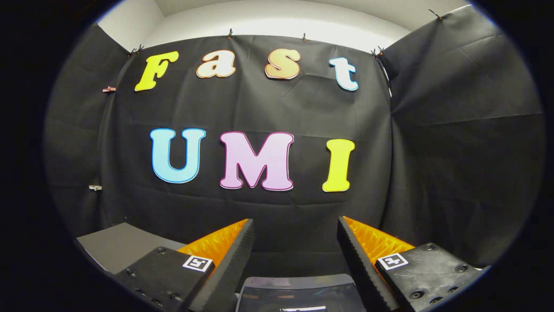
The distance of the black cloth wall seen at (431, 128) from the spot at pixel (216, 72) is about 119.7 cm.
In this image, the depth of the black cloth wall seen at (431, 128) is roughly 58.2 cm.
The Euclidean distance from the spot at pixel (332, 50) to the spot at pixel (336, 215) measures 117.9 cm.
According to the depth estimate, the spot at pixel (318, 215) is 82.5 cm from the camera.
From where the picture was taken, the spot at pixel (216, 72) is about 84.5 cm away.
